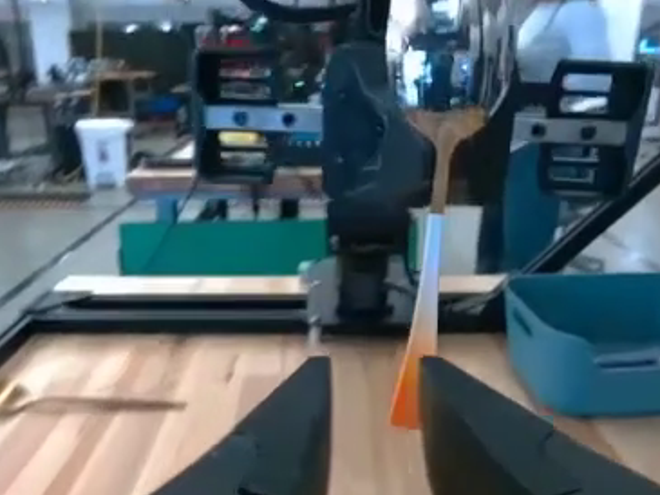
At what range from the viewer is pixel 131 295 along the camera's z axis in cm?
70.7

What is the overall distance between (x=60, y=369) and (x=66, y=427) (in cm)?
10.4

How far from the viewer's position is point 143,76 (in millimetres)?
5151

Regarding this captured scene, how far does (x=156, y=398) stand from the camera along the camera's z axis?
512 mm

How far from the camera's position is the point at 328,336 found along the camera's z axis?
2.063 feet

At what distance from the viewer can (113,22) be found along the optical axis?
4.99 metres

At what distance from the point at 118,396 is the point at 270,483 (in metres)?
0.50

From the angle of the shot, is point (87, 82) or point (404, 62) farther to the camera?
point (87, 82)

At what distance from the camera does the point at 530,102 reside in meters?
0.26

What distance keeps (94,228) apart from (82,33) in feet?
6.20

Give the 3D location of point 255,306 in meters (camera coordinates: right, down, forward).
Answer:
(-0.086, 0.069, 0.681)

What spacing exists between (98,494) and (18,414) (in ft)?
0.47

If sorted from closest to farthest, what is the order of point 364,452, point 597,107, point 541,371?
point 597,107, point 364,452, point 541,371

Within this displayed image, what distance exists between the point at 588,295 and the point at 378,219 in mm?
220

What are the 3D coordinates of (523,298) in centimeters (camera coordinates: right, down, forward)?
(18.9, 5.1, 57.0)

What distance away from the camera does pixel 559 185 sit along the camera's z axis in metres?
0.27

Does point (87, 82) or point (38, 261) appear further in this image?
point (87, 82)

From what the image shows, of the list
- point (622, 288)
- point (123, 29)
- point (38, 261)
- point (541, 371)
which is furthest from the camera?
point (123, 29)

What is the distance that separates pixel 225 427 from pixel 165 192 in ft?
4.18

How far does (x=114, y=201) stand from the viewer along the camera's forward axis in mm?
4936

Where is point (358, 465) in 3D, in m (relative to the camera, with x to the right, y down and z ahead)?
(0.021, 0.161, 0.423)

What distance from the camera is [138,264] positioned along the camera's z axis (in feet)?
5.18

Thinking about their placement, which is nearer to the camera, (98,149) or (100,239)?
(100,239)
